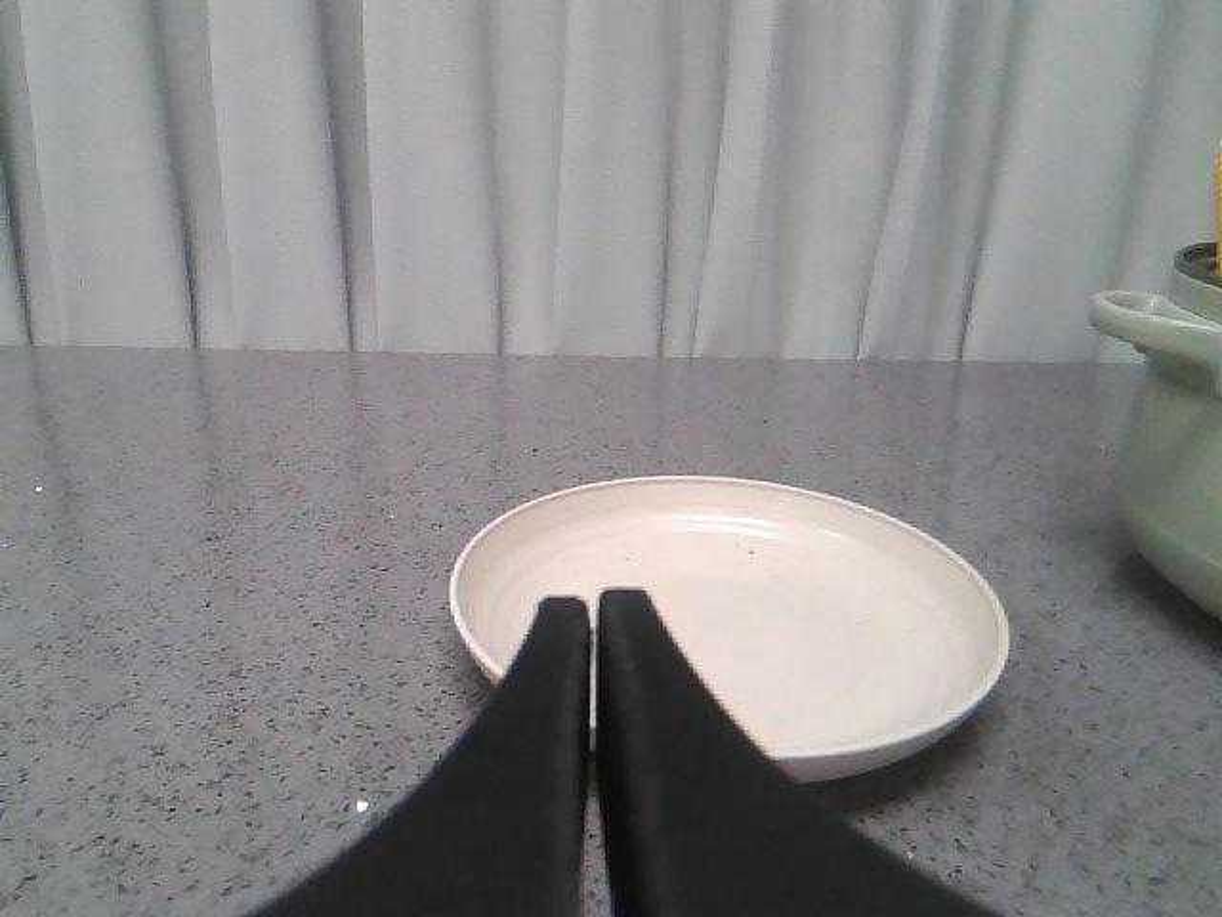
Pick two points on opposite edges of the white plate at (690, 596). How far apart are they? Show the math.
Real size ≈ 19.4 cm
Edge pixels: (481, 529), (986, 692)
Apparent size = √((986 − 481)² + (692 − 529)²) = 531 px
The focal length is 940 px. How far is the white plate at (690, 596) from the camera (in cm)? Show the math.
Depth = focal length × real size / apparent size = 940 × 19.4 / 531 = 34.3 cm
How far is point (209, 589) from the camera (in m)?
0.395
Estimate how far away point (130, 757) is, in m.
0.295
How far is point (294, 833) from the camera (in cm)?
26.5
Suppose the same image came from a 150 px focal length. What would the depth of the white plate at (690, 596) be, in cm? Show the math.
Depth = focal length × real size / apparent size = 150 × 19.4 / 531 = 5.5 cm
